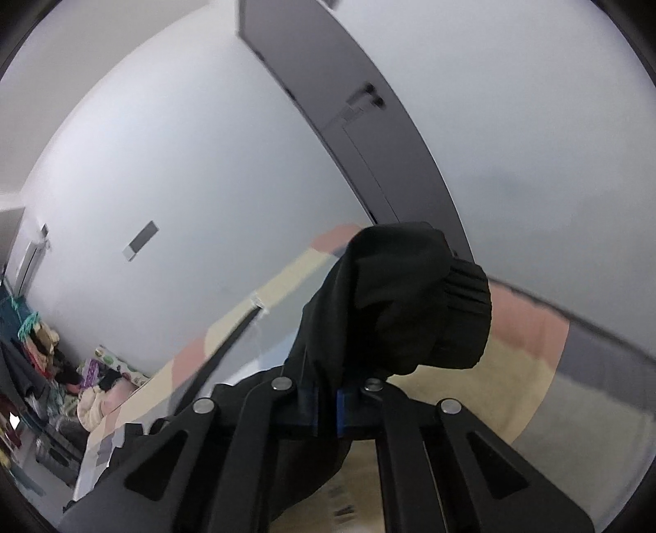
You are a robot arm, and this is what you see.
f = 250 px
The distance from the camera to point x=334, y=256 comes out to 62 centimeters.
The distance from the camera to point x=345, y=213 is 189 centimeters.
Point x=358, y=377 lies at roughly 9 centimeters from the camera.
Of point x=505, y=372 and point x=417, y=213, the shallower in depth is point x=505, y=372.
The offset in depth of point x=309, y=62 relative to point x=405, y=67 is 33 centimeters.
